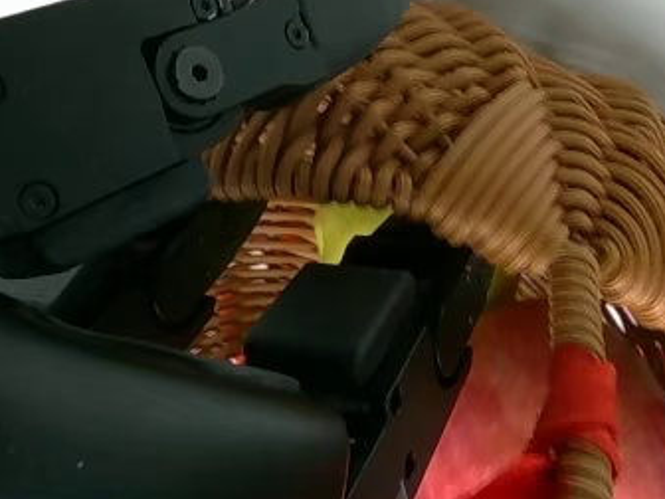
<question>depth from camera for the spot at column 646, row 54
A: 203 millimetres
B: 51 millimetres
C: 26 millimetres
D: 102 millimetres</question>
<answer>A</answer>
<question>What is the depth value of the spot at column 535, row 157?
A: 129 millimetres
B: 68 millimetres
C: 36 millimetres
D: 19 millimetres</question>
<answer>A</answer>
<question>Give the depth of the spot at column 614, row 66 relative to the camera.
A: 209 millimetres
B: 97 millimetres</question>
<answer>A</answer>
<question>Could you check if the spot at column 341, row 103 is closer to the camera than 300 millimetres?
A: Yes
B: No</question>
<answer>A</answer>
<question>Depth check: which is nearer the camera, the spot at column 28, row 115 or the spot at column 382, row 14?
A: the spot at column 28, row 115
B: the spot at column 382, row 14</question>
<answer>A</answer>
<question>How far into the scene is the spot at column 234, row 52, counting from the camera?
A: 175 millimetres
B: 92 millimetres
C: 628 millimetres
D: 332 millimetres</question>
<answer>B</answer>
